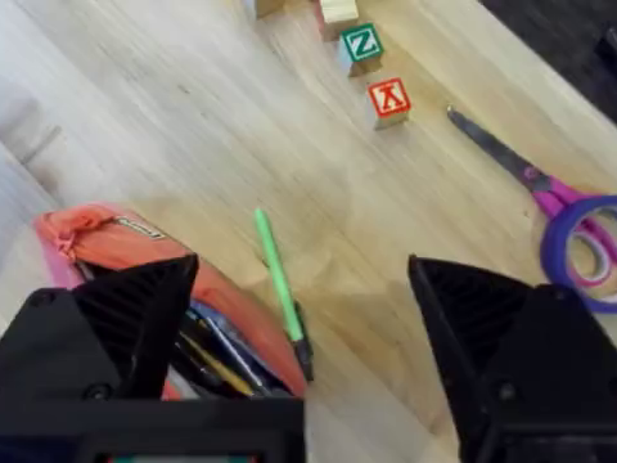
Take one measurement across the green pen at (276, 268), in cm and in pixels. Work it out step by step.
Physical size ≈ 14.8 cm
Edges: (257, 208), (312, 380)
Size in the image = √((312 - 257)² + (380 - 208)²) = 181 px
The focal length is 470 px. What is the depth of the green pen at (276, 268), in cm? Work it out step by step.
Distance from the camera = focal length · physical size / size in the image = 470 · 14.8 / 181 = 38.4 cm
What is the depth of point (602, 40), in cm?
137.2
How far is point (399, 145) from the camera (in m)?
0.42
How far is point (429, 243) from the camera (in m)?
0.40
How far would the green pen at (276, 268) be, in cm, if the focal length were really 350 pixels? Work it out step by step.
Distance from the camera = focal length · physical size / size in the image = 350 · 14.8 / 181 = 28.6 cm
